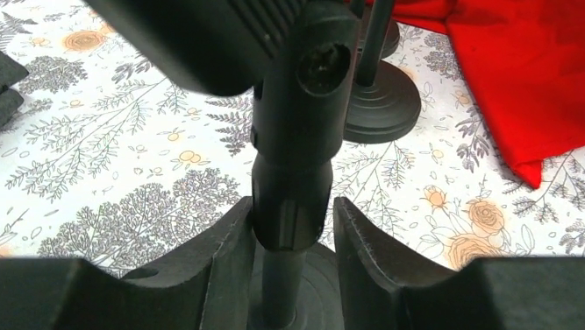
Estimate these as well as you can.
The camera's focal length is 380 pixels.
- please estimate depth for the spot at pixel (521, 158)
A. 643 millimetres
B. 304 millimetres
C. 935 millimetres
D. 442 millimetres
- B
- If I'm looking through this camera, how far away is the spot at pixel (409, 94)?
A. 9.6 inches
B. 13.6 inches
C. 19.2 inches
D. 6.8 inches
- B
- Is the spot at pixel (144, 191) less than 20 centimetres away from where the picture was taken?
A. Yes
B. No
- B
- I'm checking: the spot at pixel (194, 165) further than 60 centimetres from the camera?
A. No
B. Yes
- A
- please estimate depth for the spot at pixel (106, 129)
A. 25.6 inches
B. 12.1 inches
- B
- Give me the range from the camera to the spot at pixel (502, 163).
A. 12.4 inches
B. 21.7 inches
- A
